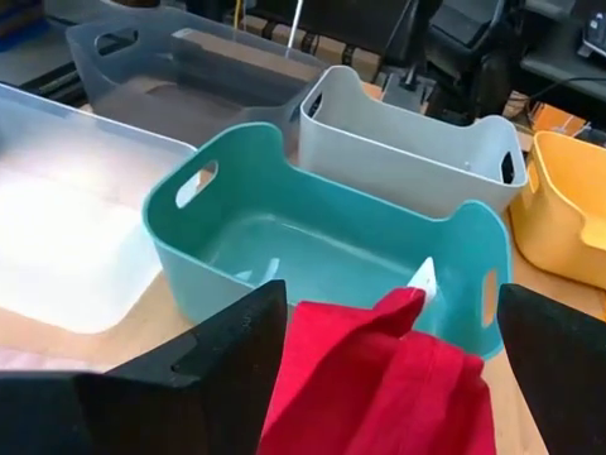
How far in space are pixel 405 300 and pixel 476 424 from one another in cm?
6.8

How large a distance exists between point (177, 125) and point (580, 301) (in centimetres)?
38.4

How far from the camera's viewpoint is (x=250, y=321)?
82mm

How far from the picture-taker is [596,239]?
1.330 ft

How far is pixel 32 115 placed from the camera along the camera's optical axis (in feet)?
1.022

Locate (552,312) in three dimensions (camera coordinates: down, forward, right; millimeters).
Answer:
(18, 79, 52)

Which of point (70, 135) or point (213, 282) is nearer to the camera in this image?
point (213, 282)

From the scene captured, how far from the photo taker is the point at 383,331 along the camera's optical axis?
18.2 cm

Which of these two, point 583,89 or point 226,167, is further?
point 583,89

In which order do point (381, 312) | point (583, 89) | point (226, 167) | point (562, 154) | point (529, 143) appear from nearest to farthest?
point (381, 312) → point (226, 167) → point (562, 154) → point (529, 143) → point (583, 89)

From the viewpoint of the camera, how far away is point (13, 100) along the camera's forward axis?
0.309 m

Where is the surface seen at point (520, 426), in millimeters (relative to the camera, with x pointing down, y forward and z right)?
(126, 243, 138)

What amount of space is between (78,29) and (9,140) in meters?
0.111

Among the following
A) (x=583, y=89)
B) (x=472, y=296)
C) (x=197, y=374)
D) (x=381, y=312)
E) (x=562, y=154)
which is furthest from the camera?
(x=583, y=89)

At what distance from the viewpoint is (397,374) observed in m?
0.178

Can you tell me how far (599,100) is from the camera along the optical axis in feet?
2.047

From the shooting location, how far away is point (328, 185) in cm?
31.2

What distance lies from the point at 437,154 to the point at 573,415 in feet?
1.300

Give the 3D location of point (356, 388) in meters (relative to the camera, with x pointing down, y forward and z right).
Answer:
(0.071, 0.177, 0.024)

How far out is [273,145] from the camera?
309 mm

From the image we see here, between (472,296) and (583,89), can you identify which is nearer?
(472,296)

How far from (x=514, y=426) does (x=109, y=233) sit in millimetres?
305

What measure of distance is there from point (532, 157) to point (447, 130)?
0.300ft
